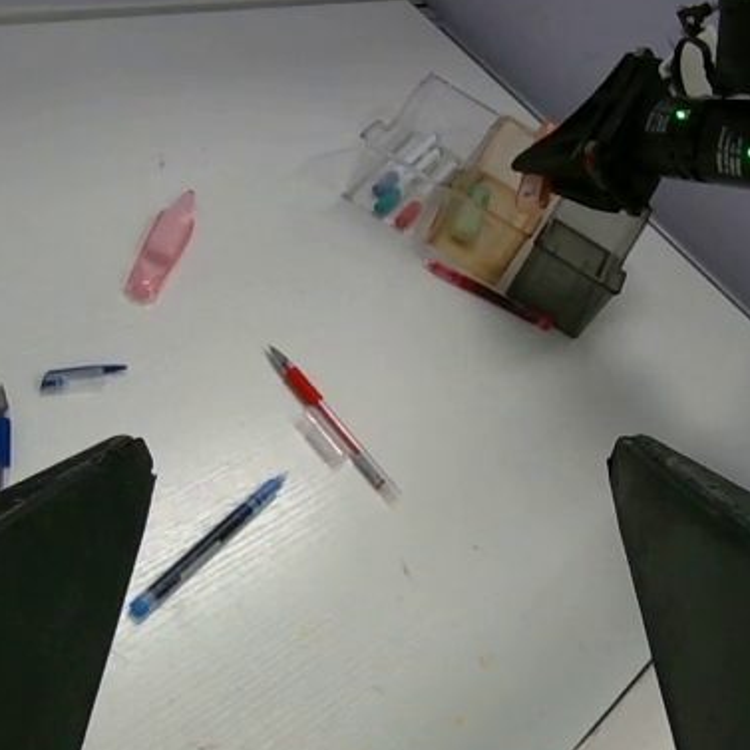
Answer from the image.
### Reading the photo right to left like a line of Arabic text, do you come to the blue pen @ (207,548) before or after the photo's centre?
after

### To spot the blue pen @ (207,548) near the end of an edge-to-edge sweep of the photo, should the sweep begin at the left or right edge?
right

